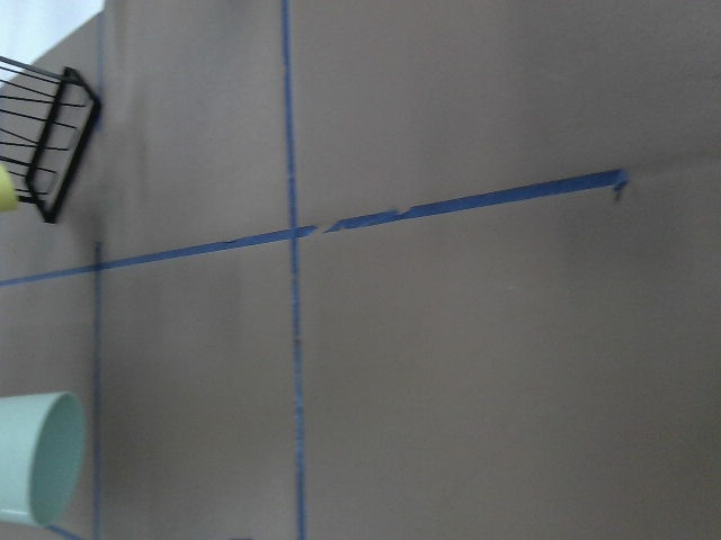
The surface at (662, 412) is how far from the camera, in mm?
323 millimetres
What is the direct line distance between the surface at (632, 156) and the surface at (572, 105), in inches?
2.3 inches
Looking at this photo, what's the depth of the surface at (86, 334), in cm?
77.6 centimetres
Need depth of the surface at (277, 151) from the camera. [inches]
21.6 inches
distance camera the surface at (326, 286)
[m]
0.496 metres
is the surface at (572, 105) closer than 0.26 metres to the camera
nope
